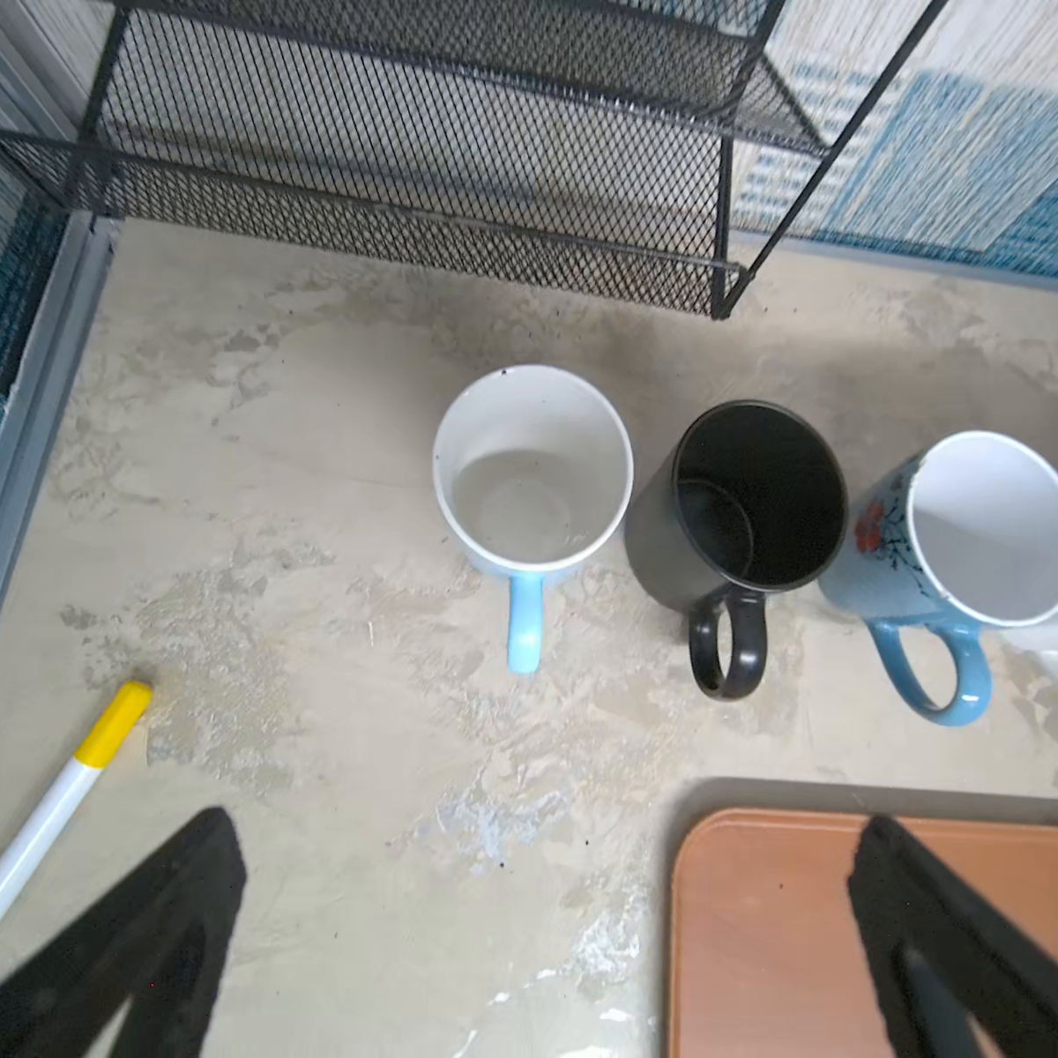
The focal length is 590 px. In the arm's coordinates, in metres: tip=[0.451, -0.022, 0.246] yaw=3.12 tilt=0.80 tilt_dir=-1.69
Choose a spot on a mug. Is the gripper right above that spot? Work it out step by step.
Mug: at (978, 534)
Where the gripper would land: (514, 767)
Gap right in the image: about 0.230 m
Gap up in the image: about 0.103 m
Image right, in the arm's axes = (cos(yaw), sin(yaw)) = (cos(3.12), sin(3.12)) = (-1.000, 0.022)
Image up, in the arm's axes = (-sin(yaw), cos(yaw)) = (-0.022, -1.000)
Move = gap right * image right + gap up * image up = 0.230 * (-1.000, 0.022) + 0.103 * (-0.022, -1.000) = (-0.232, -0.098) m
Target = tip + move = (0.451, -0.022) + (-0.232, -0.098) = (0.219, -0.120) m
Distance to move = sqrt((-0.232)^2 + (-0.098)^2) = 0.252 m
Lined up (within 0.02 m)? 0.252 >= 0.02, so no
